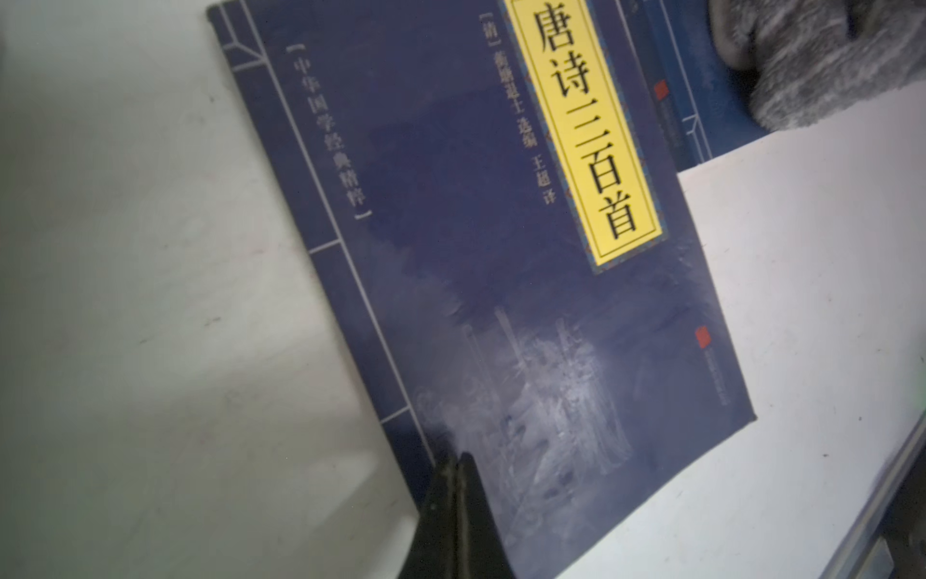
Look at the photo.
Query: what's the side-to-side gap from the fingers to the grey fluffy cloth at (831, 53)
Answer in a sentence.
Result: It comes to 14.6 cm to the right.
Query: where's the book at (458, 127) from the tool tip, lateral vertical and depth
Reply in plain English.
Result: Roughly 0.0 cm to the left, 8.3 cm up and 5.8 cm forward.
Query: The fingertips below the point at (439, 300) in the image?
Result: Yes.
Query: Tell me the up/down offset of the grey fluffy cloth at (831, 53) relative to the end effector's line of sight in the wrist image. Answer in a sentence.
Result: That's 10.7 cm up, gripper frame.
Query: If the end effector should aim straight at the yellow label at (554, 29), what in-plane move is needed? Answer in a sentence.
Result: Translate 3.6 cm to the right and 11.4 cm up.
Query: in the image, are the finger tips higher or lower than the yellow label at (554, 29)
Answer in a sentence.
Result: In the image, the finger tips appear lower than the yellow label at (554, 29).
